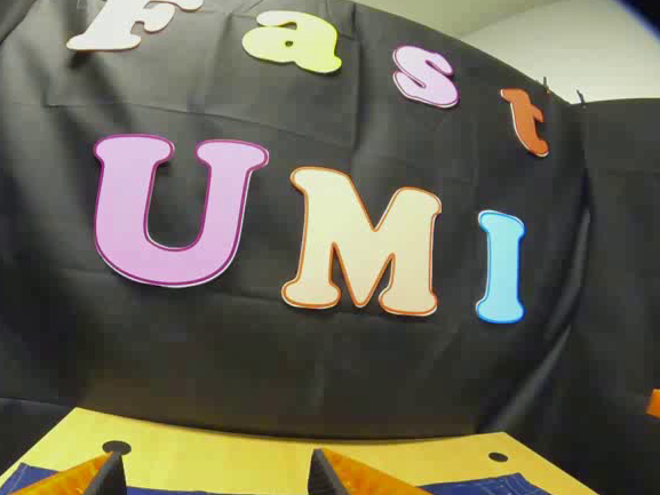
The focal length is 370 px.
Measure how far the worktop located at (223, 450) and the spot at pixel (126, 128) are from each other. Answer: Around 78.9 cm
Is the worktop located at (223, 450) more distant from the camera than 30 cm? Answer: Yes
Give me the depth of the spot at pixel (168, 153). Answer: Around 69.4 cm
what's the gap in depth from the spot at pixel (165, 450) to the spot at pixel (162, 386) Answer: Around 13.6 cm
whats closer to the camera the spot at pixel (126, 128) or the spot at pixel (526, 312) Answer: The spot at pixel (126, 128)
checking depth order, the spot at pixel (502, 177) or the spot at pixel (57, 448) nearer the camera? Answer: The spot at pixel (57, 448)
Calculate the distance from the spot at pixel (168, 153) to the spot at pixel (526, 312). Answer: Around 92.9 cm
